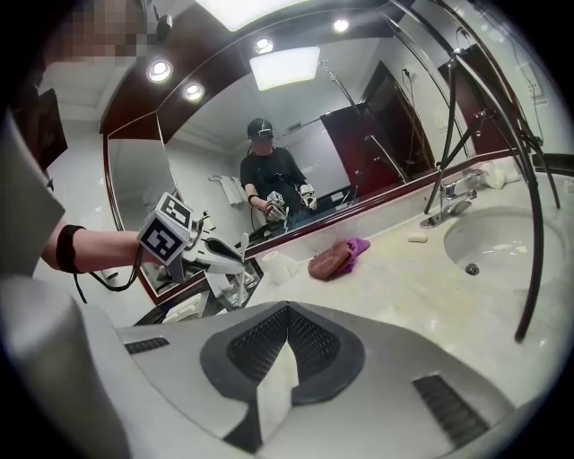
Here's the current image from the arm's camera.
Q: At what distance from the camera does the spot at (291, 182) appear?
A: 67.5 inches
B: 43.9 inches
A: B
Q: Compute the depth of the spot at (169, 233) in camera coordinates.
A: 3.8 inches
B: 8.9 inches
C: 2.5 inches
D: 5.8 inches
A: D
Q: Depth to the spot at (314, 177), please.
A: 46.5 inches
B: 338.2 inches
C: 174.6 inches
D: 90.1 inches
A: D
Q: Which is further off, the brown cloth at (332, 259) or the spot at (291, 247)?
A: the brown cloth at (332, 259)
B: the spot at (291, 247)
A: B
